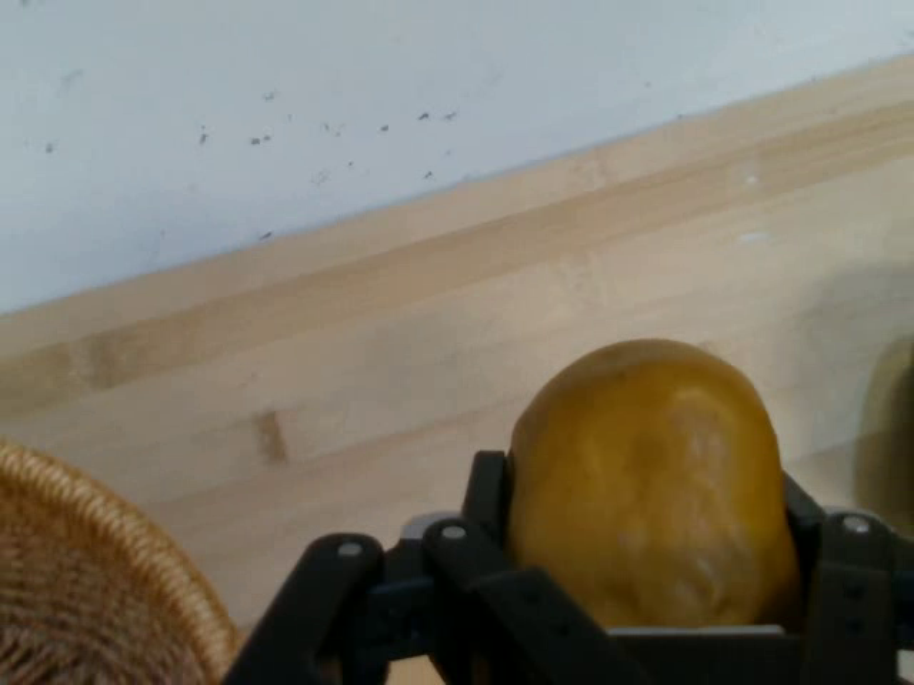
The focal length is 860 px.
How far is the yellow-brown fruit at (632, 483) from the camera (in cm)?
14.9
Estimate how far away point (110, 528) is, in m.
0.21
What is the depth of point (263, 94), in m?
0.40
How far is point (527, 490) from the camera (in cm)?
15.5
